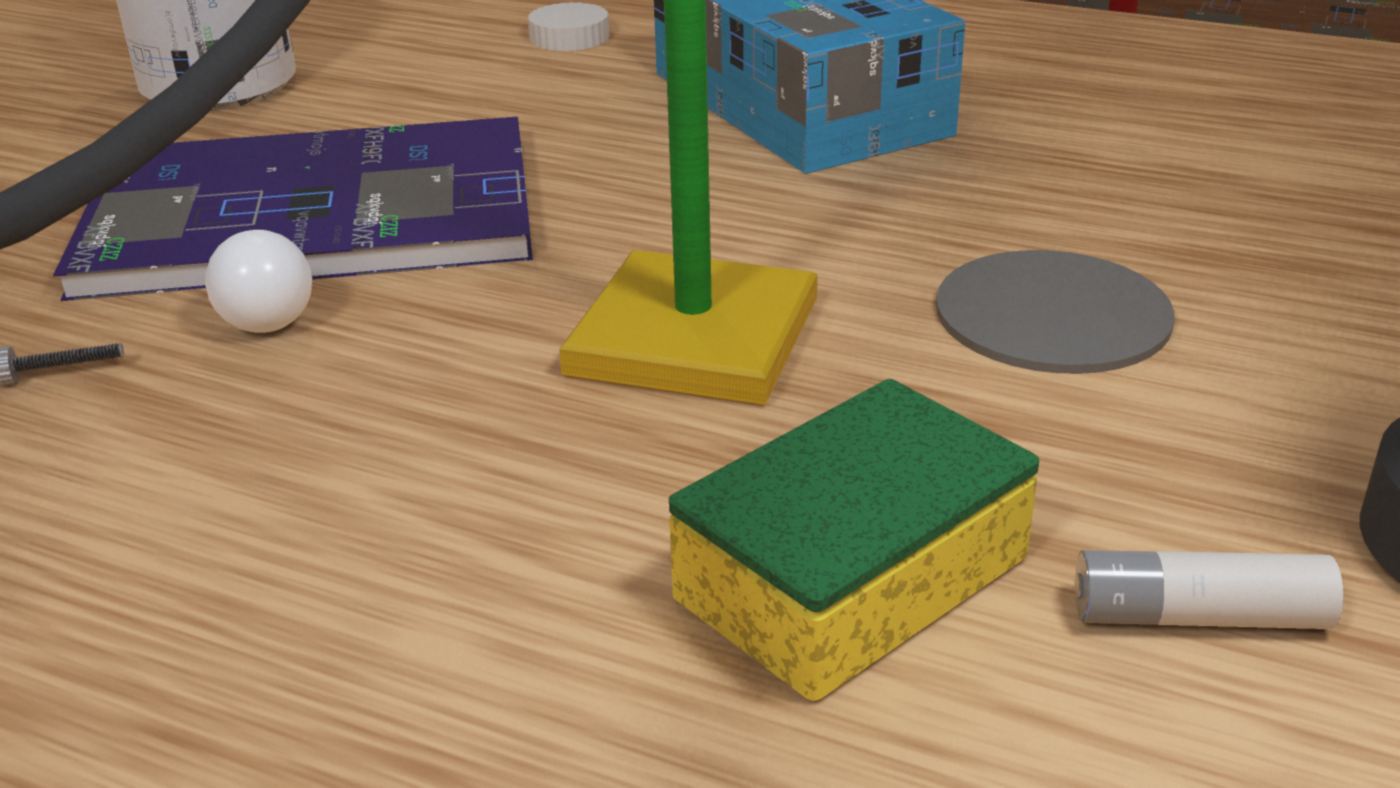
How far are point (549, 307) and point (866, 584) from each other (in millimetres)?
238

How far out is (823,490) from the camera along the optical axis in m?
0.411

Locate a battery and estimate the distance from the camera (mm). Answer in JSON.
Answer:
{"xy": [1208, 589], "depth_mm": 404}

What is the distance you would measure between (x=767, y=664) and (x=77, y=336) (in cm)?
32.9

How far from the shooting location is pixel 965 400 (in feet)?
1.701

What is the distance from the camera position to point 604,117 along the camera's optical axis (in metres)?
0.748

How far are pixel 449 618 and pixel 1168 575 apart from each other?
8.16 inches

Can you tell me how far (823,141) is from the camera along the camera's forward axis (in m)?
0.679

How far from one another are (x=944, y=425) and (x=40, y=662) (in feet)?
0.895

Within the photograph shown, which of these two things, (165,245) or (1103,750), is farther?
(165,245)

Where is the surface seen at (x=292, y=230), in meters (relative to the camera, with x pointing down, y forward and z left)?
(-0.070, 0.618, 0.174)

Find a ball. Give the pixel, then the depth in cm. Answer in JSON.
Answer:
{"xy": [258, 281], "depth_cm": 54.5}

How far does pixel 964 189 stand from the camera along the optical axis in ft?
2.185

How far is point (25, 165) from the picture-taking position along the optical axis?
2.340 feet

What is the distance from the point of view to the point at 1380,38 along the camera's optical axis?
326.3cm

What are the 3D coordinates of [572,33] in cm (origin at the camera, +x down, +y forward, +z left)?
(-20.7, 82.9, 7.3)

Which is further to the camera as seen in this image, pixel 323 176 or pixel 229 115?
pixel 229 115

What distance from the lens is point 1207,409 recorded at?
51.0 cm

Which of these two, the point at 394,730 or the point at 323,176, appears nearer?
the point at 394,730
